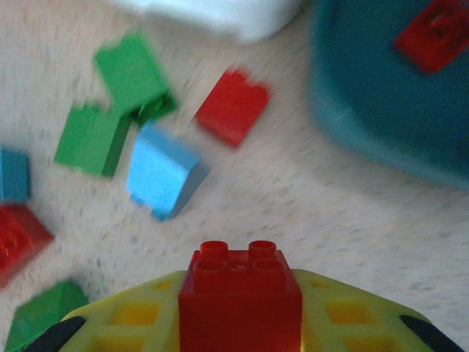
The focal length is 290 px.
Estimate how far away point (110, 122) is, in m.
0.169
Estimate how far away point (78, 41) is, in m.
0.190
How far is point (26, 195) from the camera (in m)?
0.177
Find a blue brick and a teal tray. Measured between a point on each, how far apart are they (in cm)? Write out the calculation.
Blue brick: at (13, 160), depth ≈ 16.9 cm
Teal tray: at (403, 117), depth ≈ 17.8 cm
Difference across the image ≈ 23.9 cm
Depth difference = 17.8 - 16.9 = 0.9 cm
Straight-line distance = sqrt(difference across the image^2 + depth difference^2) = sqrt(23.9^2 + 0.9^2) = 23.9 cm
